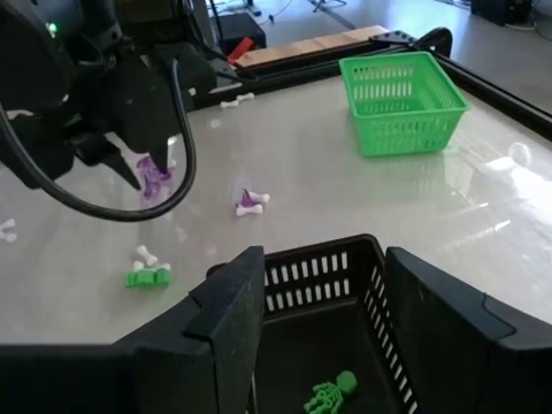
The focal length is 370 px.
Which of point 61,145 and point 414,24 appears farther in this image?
point 414,24

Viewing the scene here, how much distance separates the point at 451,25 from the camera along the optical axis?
10.057ft

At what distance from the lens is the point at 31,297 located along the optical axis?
31.4 cm

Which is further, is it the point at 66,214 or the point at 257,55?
the point at 257,55

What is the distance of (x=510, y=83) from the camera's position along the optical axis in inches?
86.98

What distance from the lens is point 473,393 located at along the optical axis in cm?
6.4

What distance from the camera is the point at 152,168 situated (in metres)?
0.42

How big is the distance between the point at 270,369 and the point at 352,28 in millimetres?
3395

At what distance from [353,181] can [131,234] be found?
219 mm

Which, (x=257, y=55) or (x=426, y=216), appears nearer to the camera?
(x=426, y=216)

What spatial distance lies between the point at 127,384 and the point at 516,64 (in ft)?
9.86

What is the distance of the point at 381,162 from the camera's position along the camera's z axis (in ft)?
1.28

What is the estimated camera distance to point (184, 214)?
1.206 feet

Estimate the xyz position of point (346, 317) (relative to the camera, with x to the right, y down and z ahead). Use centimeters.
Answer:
(5.0, 7.7, 25.9)

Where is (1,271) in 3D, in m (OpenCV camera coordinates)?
(-0.240, 0.057, 0.340)

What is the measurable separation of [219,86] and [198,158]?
0.14 m

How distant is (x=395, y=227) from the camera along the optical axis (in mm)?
322
